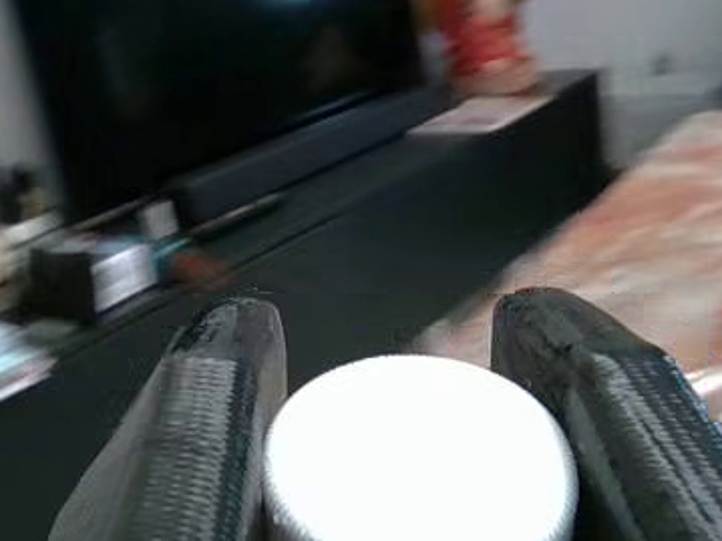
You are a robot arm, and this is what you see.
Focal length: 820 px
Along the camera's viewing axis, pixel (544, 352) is 8.2 centimetres out.
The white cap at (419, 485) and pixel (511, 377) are 2.6 centimetres apart.
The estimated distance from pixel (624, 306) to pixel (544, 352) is 42.9 centimetres.
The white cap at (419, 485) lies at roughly 7.0 centimetres from the camera.
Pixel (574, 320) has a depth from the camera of 8.4 centimetres.
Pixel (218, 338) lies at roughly 8.0 centimetres from the camera.
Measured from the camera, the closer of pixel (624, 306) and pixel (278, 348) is pixel (278, 348).
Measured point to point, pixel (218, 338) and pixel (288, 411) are 1.0 centimetres apart.
